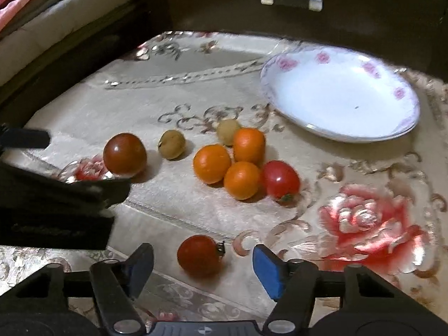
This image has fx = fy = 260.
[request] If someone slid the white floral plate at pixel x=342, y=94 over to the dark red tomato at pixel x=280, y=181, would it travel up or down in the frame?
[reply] down
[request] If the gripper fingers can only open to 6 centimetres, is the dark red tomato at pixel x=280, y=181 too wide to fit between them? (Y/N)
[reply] N
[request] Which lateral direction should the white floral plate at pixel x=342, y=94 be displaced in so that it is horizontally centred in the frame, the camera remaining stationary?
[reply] left
